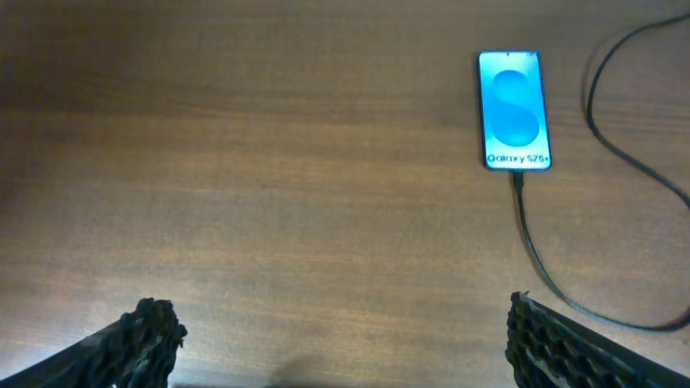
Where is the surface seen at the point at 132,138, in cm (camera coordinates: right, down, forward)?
(-27.4, -7.2, 44.5)

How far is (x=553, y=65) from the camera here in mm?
441

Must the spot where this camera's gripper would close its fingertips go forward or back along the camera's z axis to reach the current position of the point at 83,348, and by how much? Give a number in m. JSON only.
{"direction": "back", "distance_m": 0.029}

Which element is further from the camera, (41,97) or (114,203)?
(41,97)

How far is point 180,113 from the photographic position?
45.0 centimetres

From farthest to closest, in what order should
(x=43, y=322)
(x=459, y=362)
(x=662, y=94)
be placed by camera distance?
1. (x=662, y=94)
2. (x=43, y=322)
3. (x=459, y=362)

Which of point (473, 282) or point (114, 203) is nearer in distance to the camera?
point (473, 282)

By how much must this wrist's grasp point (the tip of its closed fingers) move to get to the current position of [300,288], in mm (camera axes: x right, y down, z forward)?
(-49, 70, 290)

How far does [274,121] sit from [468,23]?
11.38 inches

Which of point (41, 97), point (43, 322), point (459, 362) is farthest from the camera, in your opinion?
point (41, 97)

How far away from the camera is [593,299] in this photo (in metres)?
0.37

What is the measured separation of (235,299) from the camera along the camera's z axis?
0.39 meters

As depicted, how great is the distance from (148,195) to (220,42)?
227 millimetres

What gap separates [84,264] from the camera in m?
0.40

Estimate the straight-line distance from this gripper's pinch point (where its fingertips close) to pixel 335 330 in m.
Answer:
0.30

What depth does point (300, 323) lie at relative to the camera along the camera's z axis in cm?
37.6

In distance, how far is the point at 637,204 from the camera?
0.39 meters

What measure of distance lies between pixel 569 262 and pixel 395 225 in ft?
0.63

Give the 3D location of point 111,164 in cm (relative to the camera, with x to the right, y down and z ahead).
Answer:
(-29.5, -3.8, 43.7)

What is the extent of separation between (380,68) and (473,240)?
0.24 metres

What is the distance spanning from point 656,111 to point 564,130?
114 mm

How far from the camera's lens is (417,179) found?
41.1 cm

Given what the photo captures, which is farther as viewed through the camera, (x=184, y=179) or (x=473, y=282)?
(x=184, y=179)

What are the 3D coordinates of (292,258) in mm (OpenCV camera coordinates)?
(-60, 72, 395)

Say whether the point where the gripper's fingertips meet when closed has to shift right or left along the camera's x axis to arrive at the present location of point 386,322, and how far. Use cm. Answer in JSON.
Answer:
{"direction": "right", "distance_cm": 4.4}

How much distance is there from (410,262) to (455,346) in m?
0.10

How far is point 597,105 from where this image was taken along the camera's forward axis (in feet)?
1.39
